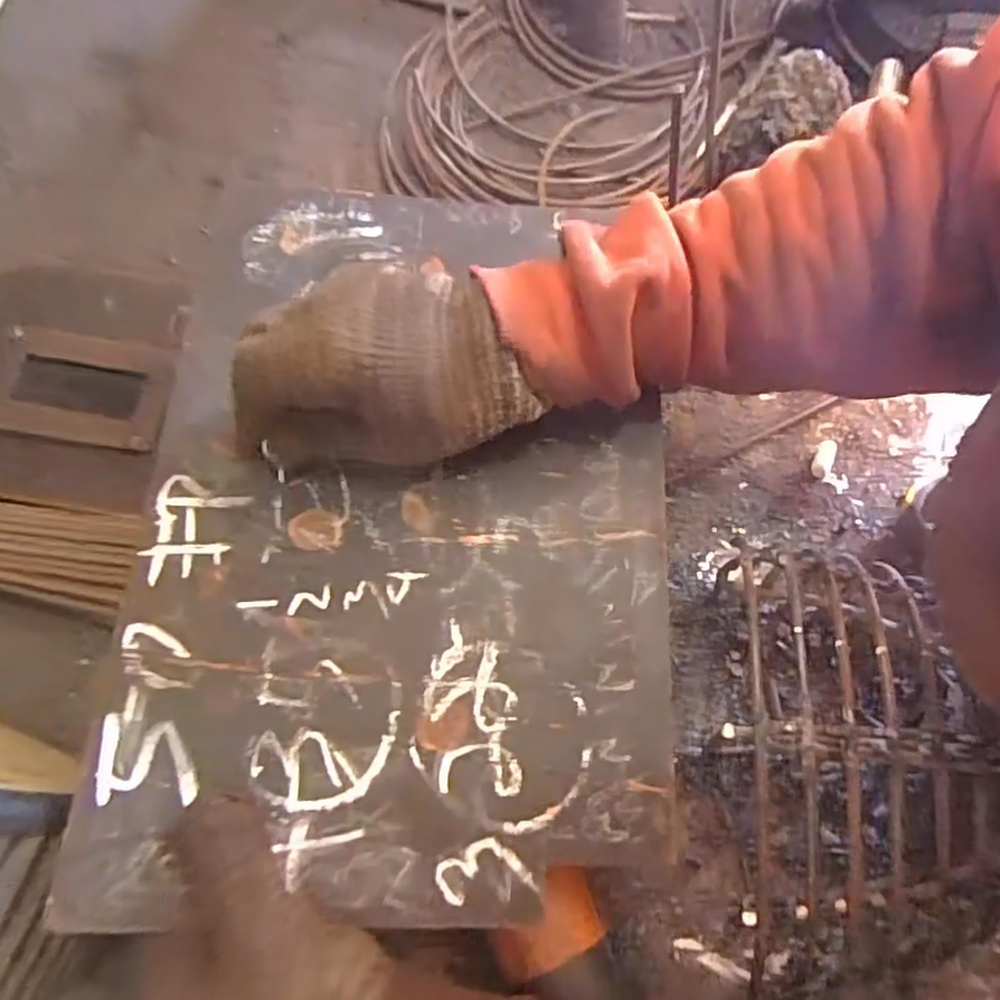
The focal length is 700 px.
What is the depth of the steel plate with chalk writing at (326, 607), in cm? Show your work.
Endpoints: (371, 195), (371, 928)
Actual size ≈ 37.2 cm
Size in pixels = 928 − 195 = 733 px
Depth = focal length × actual size ÷ size in pixels = 700 × 37.2 ÷ 733 = 35.5 cm
